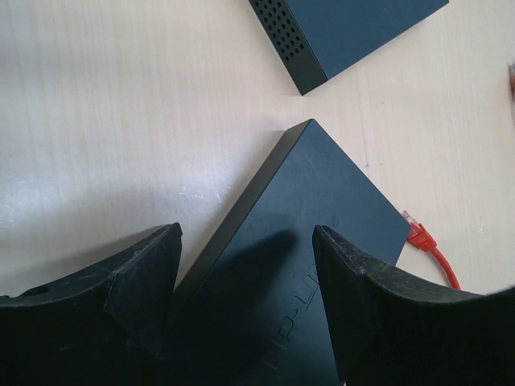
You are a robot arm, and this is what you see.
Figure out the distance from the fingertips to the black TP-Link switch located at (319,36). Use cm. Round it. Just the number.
12

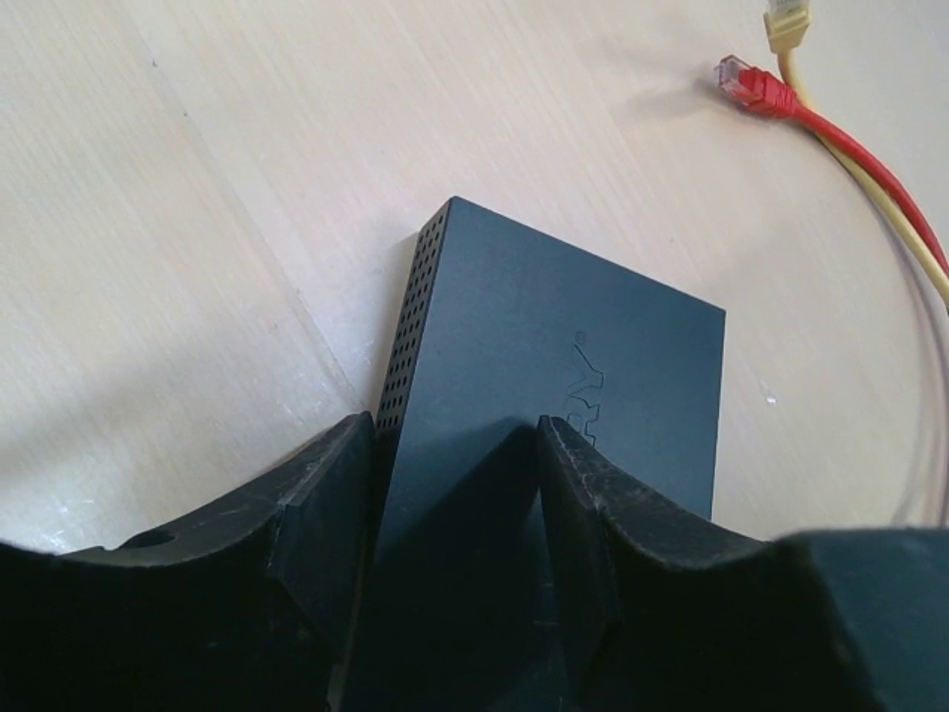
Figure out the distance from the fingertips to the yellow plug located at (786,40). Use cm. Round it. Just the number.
22

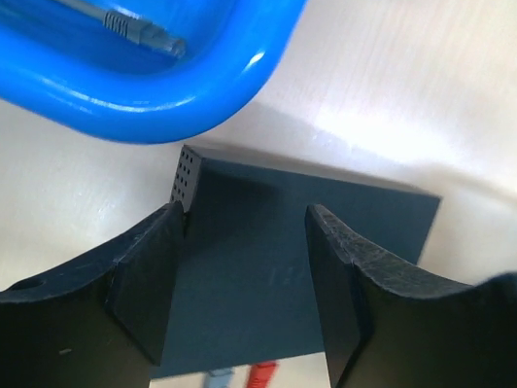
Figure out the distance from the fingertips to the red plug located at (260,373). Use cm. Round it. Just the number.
16

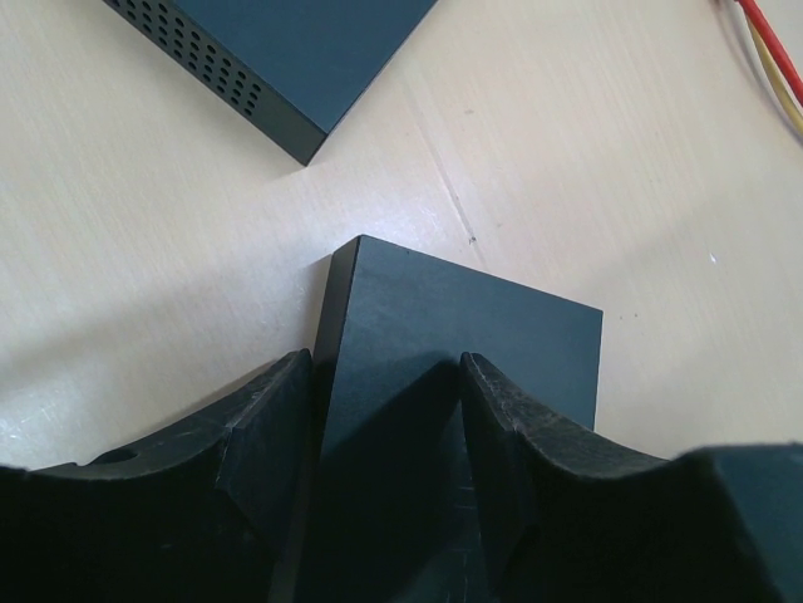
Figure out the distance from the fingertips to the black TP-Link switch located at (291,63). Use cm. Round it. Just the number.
9

